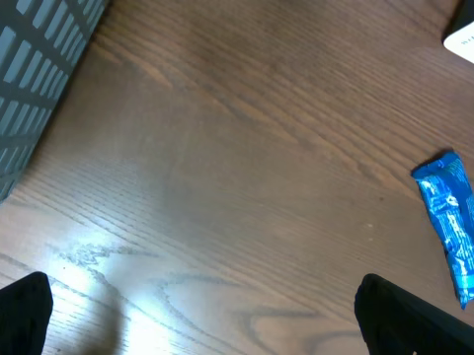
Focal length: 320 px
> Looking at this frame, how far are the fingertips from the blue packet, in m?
0.436
